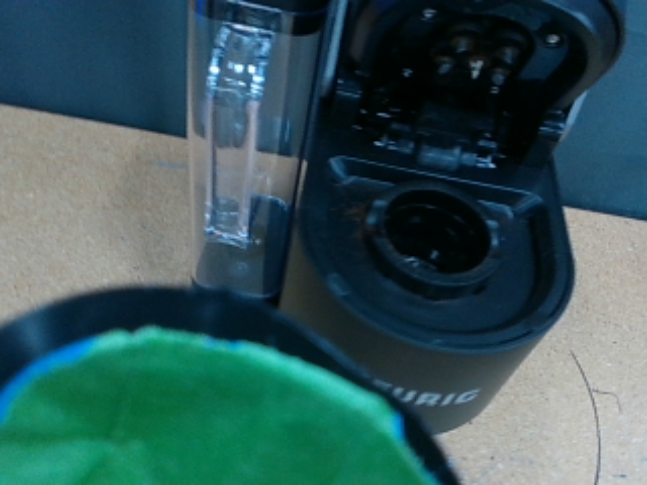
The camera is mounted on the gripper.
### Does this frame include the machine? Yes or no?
Yes.

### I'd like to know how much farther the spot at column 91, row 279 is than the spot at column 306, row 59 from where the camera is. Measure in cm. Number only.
18.6

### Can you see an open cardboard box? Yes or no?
No.

